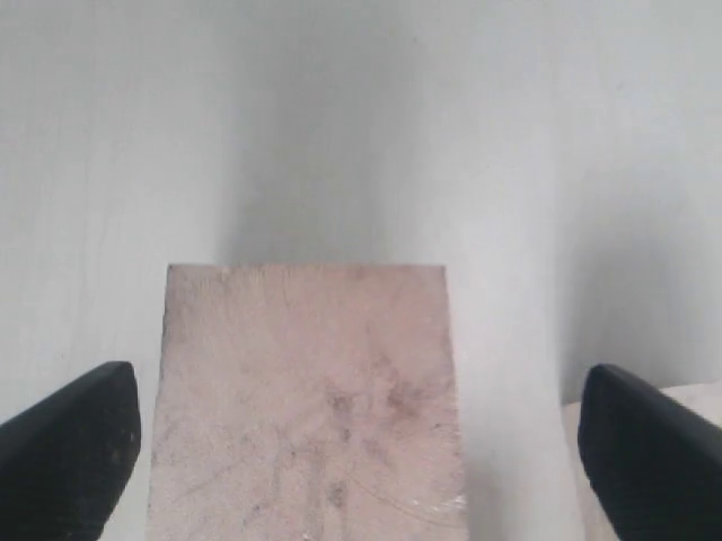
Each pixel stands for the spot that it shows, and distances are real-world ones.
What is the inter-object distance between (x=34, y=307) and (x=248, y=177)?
9.9cm

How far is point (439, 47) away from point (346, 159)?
79mm

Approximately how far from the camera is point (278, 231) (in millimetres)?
241

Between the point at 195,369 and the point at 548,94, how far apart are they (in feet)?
0.719

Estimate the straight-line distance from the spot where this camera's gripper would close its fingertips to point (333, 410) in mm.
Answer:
30

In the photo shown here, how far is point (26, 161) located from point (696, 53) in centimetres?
33.2

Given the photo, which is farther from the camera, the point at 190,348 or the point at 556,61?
the point at 556,61

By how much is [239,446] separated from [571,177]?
0.199 metres

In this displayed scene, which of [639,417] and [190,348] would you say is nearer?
[639,417]

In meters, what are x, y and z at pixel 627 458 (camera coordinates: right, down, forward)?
(0.049, 0.038, 0.102)

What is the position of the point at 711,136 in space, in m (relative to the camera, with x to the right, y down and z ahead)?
(0.177, -0.056, 0.282)

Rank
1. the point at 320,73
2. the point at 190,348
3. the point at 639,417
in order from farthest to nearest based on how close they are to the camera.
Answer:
the point at 320,73 > the point at 190,348 > the point at 639,417

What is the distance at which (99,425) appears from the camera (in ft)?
0.336

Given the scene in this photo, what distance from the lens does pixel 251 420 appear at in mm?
144

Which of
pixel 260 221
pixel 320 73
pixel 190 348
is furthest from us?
pixel 320 73

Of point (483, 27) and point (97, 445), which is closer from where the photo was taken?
point (97, 445)

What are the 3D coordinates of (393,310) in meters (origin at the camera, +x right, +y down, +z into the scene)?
(0.010, 0.018, 0.157)

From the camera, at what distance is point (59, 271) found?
8.90 inches

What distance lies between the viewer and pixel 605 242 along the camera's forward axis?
25.7 centimetres

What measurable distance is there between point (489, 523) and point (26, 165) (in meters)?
0.238

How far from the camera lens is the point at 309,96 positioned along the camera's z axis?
263 mm

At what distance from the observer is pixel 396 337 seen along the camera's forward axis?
155 millimetres

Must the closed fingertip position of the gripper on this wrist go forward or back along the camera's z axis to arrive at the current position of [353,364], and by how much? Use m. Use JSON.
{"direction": "forward", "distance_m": 0.031}

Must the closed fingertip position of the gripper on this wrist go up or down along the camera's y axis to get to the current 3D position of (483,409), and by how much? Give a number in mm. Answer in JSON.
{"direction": "down", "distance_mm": 34}

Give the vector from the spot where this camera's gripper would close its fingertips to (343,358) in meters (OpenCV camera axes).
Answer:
(-0.004, -0.002, 0.032)

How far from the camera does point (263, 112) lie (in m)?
0.258

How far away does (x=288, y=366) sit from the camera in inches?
5.89
